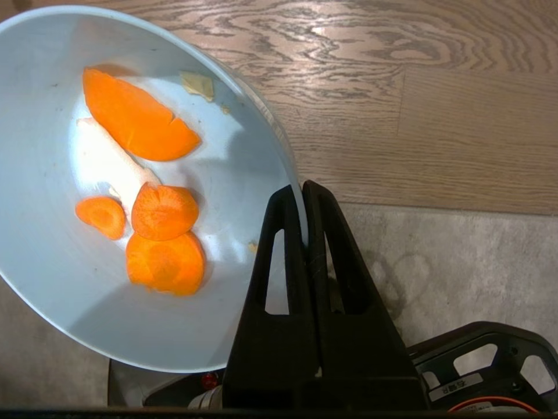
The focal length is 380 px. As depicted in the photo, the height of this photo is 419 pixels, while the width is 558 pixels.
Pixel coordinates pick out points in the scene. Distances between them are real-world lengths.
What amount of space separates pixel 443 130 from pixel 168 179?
0.708 metres

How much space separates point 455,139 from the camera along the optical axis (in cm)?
74.3

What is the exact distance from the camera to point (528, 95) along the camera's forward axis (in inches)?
28.24

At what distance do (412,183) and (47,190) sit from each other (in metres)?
0.722

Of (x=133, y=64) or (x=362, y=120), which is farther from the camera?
(x=362, y=120)

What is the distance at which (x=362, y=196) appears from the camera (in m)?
0.778

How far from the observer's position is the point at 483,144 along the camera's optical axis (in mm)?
744

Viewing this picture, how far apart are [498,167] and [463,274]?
0.237 m

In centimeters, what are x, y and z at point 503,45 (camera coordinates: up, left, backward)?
(30.3, -41.4, -69.6)

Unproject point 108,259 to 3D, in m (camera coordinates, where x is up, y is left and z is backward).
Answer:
(-0.021, 0.072, -0.157)

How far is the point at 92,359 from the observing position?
0.906 meters

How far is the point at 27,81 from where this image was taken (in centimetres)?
11.9

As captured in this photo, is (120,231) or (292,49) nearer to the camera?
(120,231)

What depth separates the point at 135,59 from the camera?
0.124 meters

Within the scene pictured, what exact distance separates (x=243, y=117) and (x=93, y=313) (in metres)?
0.096

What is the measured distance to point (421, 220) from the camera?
30.95 inches

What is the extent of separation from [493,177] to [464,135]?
0.108 m

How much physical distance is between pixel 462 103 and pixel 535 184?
22.8 cm

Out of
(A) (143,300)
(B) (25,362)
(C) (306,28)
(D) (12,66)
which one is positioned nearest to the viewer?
(D) (12,66)

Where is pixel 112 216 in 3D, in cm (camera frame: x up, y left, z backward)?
(-0.3, 6.9, -15.2)

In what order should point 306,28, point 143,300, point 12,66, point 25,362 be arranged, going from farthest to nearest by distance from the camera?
point 25,362 → point 306,28 → point 143,300 → point 12,66

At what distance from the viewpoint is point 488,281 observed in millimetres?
817

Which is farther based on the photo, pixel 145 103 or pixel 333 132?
pixel 333 132
